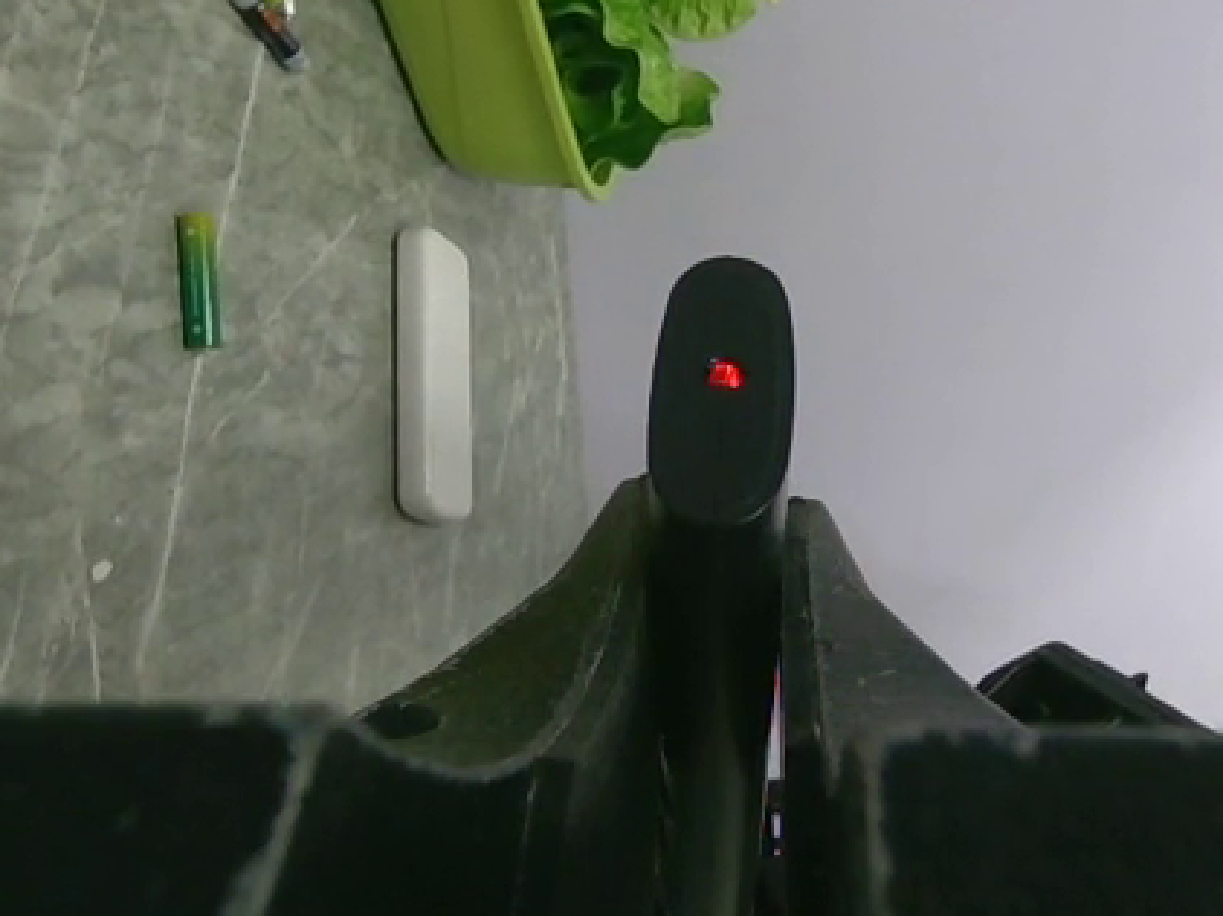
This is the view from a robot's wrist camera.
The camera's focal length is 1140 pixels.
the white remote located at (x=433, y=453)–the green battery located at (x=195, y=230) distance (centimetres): 17.4
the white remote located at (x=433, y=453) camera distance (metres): 0.507
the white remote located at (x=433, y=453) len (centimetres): 13.4
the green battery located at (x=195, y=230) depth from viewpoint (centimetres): 35.5
